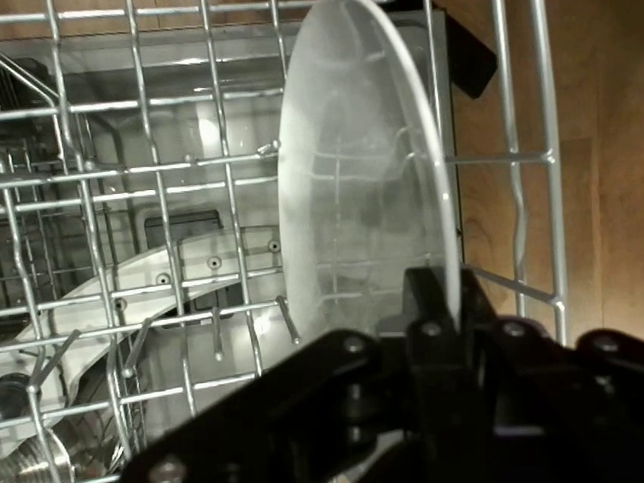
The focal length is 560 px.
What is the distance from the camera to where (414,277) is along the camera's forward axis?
0.163 m

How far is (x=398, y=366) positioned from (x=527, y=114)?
37.60 inches

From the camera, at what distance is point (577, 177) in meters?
1.012

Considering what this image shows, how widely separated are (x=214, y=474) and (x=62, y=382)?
30.6cm

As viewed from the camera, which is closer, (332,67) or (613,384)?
(613,384)

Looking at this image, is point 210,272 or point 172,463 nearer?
point 172,463

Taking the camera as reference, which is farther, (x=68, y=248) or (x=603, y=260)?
(x=603, y=260)

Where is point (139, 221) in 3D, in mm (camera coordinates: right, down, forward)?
(-227, -24, 707)

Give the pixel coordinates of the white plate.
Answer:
(348, 153)

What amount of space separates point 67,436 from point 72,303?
25.6cm

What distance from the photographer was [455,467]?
7.5cm

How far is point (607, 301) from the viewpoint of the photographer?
41.48 inches

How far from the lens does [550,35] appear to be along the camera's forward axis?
97.4cm

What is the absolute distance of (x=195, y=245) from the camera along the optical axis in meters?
0.374

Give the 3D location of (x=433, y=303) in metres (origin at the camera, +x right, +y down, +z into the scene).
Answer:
(0.029, 0.016, 0.145)

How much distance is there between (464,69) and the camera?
885 mm

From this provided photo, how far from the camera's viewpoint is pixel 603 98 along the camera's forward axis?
3.298 feet

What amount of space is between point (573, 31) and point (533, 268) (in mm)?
426
